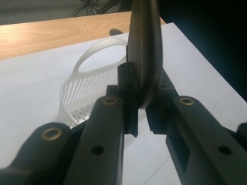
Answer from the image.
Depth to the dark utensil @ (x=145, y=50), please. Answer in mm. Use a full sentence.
In camera coordinates, the dark utensil @ (x=145, y=50) has a depth of 76 millimeters.
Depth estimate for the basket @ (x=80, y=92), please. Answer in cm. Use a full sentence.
In this image, the depth of the basket @ (x=80, y=92) is roughly 26.8 centimeters.
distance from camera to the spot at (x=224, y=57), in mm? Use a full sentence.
The spot at (x=224, y=57) is at a depth of 598 millimeters.
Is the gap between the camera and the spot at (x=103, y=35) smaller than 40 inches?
yes
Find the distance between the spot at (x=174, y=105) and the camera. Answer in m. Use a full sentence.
The distance from the camera to the spot at (x=174, y=105) is 0.079 meters.
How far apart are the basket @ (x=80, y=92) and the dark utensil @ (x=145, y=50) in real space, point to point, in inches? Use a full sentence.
A straight line from the basket @ (x=80, y=92) to the dark utensil @ (x=145, y=50) would be 8.2 inches long.
